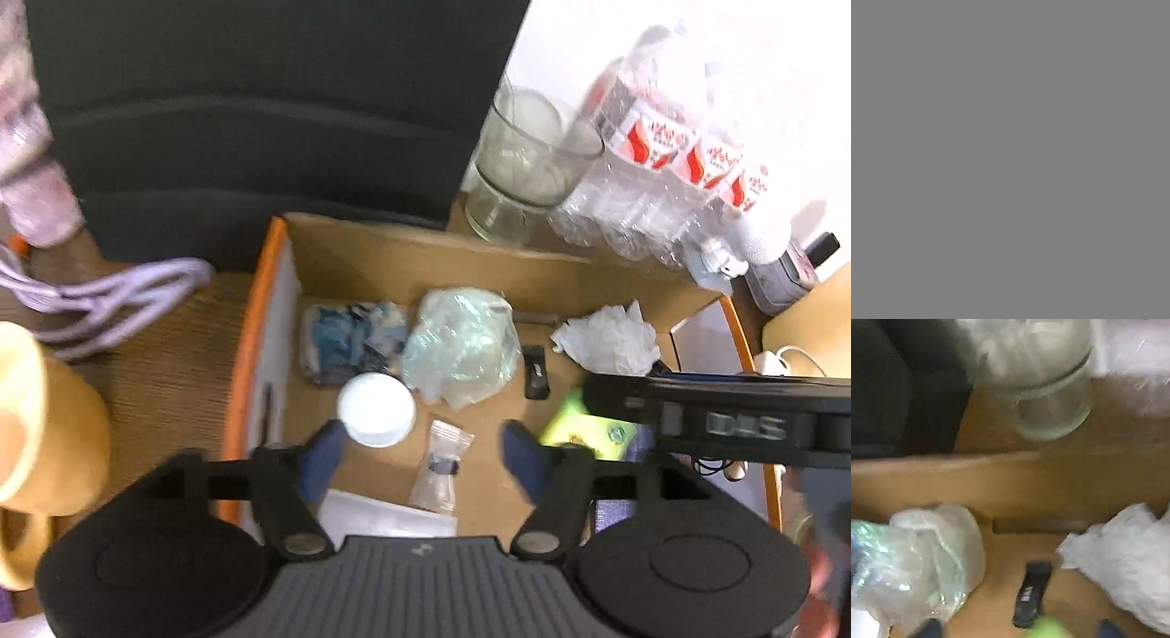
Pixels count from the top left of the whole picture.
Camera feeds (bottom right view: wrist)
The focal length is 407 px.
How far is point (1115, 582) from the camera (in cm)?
19.5
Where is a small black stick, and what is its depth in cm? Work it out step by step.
Position in the image: (1032, 593)
Edges: (1023, 629), (1039, 560)
Apparent size = sqrt((1039 - 1023)^2 + (629 - 560)^2) = 71 px
True size ≈ 4.0 cm
Distance = focal length * true size / apparent size = 407 * 4.0 / 71 = 22.9 cm
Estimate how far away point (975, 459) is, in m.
0.199
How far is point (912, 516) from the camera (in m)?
0.202
